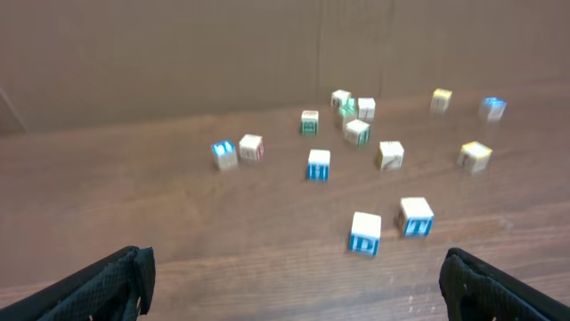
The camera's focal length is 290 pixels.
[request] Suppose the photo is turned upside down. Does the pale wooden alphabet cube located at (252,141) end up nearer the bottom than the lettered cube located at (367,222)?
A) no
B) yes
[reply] B) yes
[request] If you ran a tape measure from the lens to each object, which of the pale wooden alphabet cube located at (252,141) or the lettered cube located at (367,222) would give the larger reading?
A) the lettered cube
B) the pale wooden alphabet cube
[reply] B) the pale wooden alphabet cube
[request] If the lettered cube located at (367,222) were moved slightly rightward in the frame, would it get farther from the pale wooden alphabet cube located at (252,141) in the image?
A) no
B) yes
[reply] B) yes
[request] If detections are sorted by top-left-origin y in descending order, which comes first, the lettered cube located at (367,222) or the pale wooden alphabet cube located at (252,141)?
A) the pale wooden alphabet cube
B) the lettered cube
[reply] B) the lettered cube
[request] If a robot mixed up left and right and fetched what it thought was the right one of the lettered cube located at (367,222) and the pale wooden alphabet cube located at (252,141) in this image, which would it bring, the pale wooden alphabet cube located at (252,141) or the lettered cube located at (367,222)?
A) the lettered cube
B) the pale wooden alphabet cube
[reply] B) the pale wooden alphabet cube
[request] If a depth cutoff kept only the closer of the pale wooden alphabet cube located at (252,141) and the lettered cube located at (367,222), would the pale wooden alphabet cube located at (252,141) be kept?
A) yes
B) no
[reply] B) no
